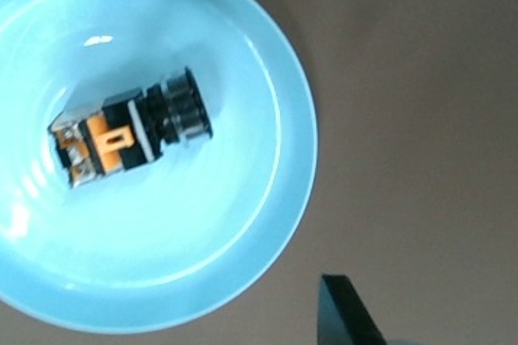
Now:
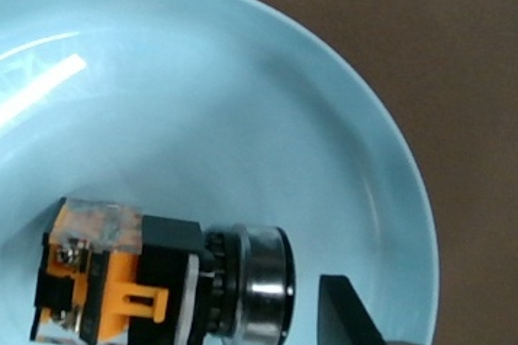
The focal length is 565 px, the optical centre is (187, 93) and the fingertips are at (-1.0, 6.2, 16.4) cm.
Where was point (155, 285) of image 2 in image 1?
[119, 127]
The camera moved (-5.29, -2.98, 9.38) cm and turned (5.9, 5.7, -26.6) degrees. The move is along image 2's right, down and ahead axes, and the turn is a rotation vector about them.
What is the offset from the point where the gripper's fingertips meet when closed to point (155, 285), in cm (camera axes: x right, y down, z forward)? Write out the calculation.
In image 1: (119, 127)
Lens distortion: small
With the camera's turn undone = (119, 127) rotated by (-5.9, -5.7, 26.6) degrees = (40, 137)
Shift in y = 137 − 285 = -148 px
Pixels from centre = 137 − 93 = 44 px
Depth = (focal length × move down − pixels from centre × move ahead) ÷ shift = (565 × (-2.98) − 44 × 9.38) ÷ (-148) = (-1683.7 − 412.72) ÷ (-148) = -2096.42 ÷ (-148) = 14.2 cm
Right of the camera = (x − centre x) × depth ÷ focal length = (155 − 187) × 14.2 ÷ 565 = -0.8 cm
Down from the camera = (y − centre y) × depth ÷ focal length = (285 − 93) × 14.2 ÷ 565 = 4.8 cm
Offset = (right, down, depth) − fingertips = (-0.8, 4.8, 14.2) − (-1.0, 6.2, 16.4) = (0.2, -1.4, -2.2) cm
Between the fingers? maybe
